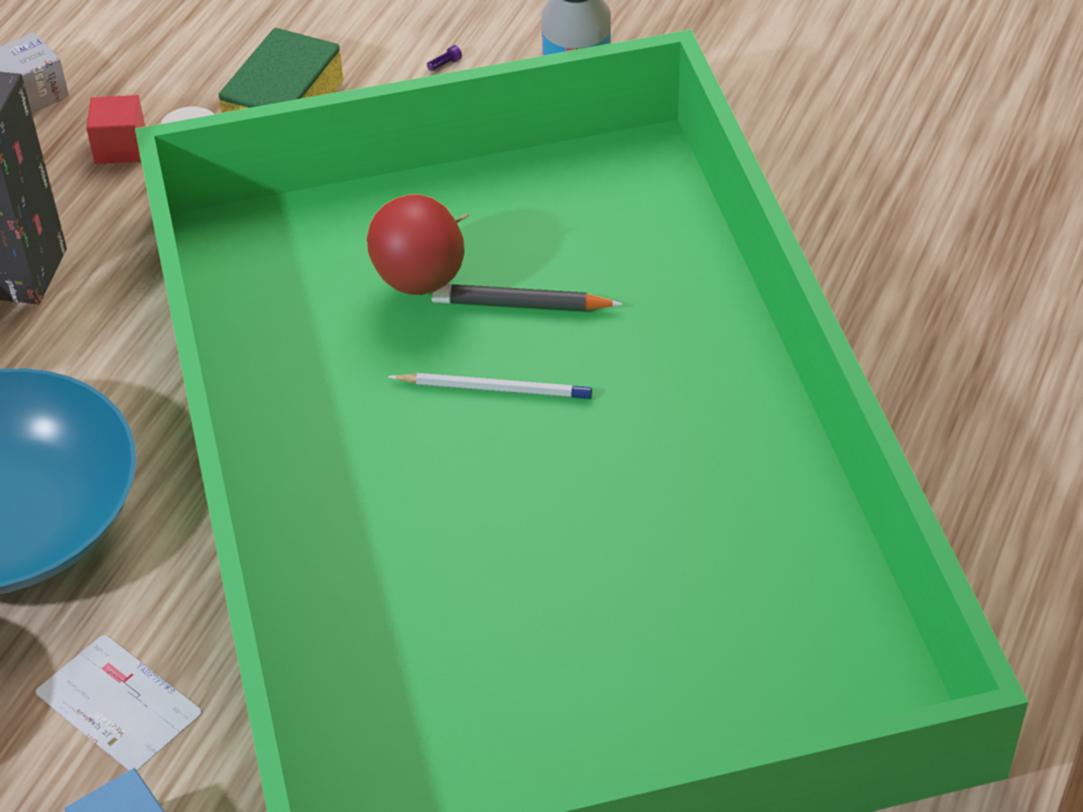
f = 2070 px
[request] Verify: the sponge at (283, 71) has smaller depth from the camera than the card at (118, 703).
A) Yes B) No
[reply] B
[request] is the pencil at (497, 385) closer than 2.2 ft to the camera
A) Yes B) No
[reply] B
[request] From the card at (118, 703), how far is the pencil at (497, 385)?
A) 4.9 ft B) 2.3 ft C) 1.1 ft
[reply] C
